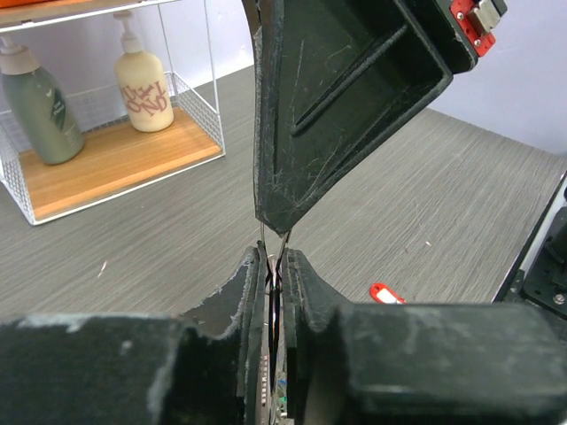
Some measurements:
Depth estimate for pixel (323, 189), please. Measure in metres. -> 0.124 m
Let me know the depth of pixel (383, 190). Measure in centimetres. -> 53.6 cm
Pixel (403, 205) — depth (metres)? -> 0.512 m
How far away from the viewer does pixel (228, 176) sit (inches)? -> 21.8 in
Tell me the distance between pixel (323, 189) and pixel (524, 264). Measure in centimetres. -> 43.3 cm
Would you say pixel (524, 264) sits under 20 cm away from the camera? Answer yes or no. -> No
